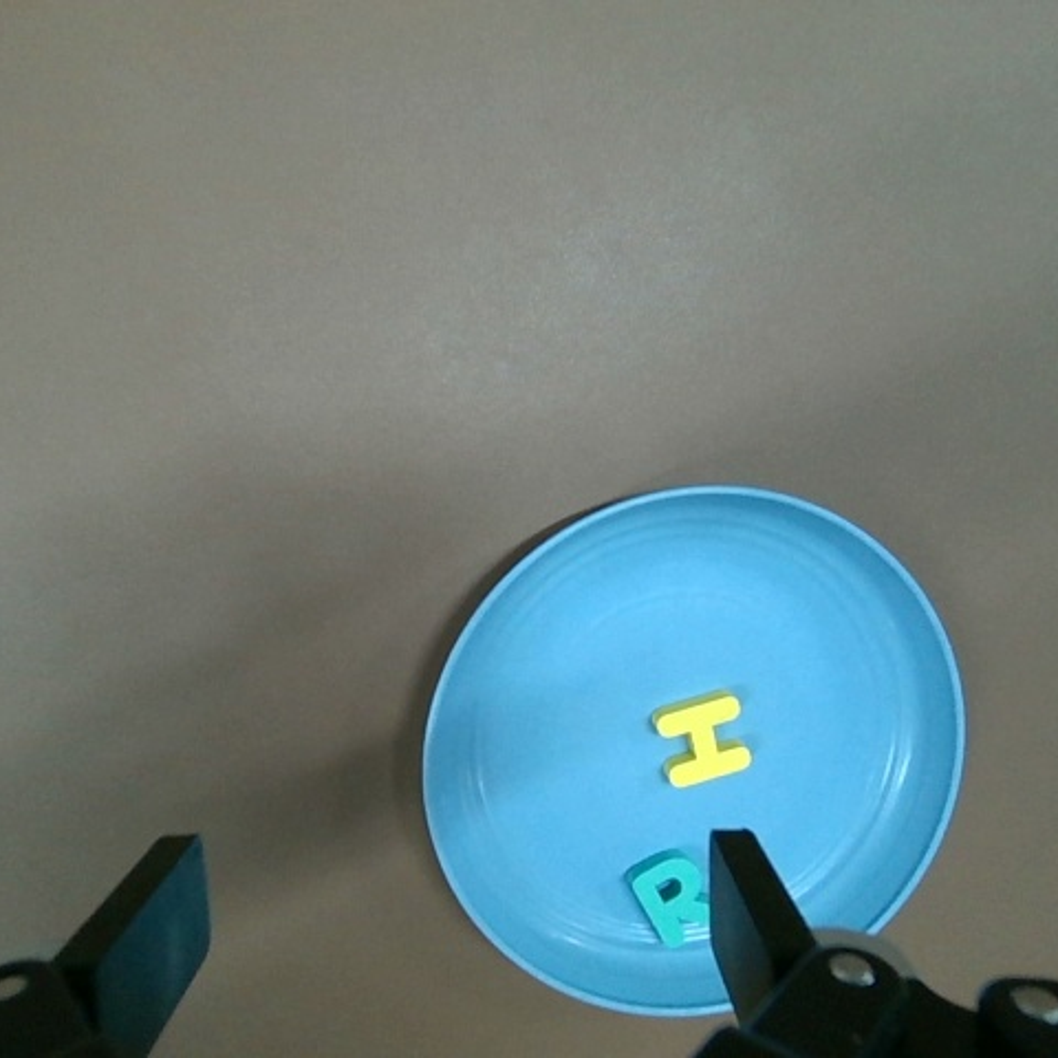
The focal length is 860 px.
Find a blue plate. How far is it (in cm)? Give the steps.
Position in the image: (675, 596)
Opposite edges: (446, 873), (935, 614)
Size in pixels = sqrt((935 - 446)^2 + (873 - 614)^2) = 553 px
Real size ≈ 19.6 cm
Depth = focal length * real size / size in pixels = 860 * 19.6 / 553 = 30.5 cm
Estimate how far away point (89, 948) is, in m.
0.114
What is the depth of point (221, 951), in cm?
31.8
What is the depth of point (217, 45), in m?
0.277
